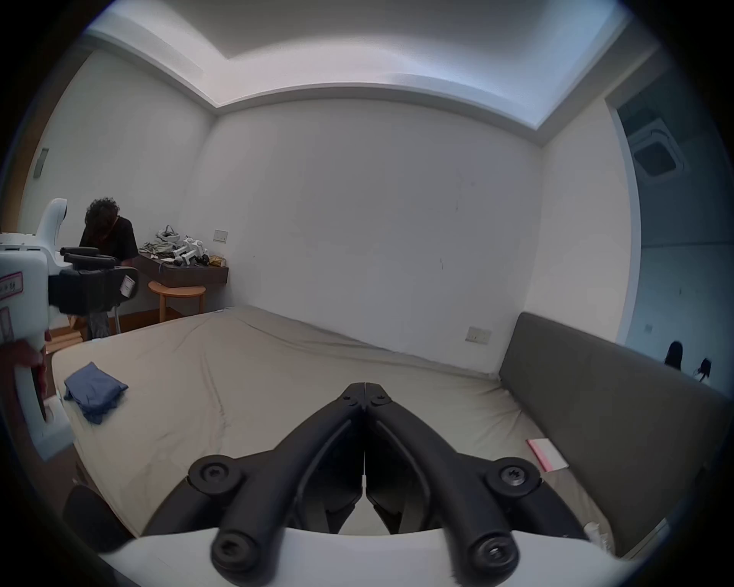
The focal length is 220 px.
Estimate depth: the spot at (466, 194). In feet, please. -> 4.2 ft
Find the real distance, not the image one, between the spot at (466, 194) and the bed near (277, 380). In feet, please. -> 5.0 ft
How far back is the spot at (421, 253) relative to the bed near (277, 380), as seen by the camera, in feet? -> 1.9 ft
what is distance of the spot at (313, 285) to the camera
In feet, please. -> 4.9 ft
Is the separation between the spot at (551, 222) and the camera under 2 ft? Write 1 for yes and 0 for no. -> 0
